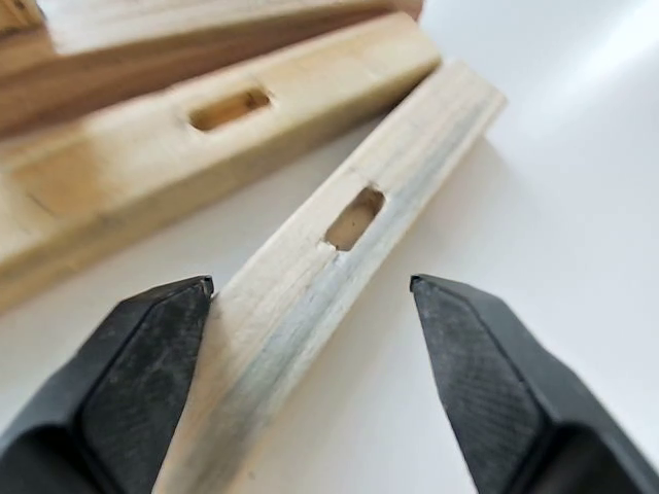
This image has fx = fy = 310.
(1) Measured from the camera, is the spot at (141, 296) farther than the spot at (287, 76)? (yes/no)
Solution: no
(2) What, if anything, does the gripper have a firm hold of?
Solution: It isn't firmly holding anything, as its two fingers are spread apart.
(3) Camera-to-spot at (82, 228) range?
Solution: 9.1 centimeters
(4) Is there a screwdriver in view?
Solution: No, there isn't.
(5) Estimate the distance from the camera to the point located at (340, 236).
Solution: 10.8 centimeters
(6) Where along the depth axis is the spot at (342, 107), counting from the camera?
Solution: 13.1 centimeters
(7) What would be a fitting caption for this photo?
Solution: Slotted wooden pieces lie on a white surface in front of a dark two-fingered gripper.
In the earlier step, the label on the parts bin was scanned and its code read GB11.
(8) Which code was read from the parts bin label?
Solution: The code on the parts bin label was GB11.
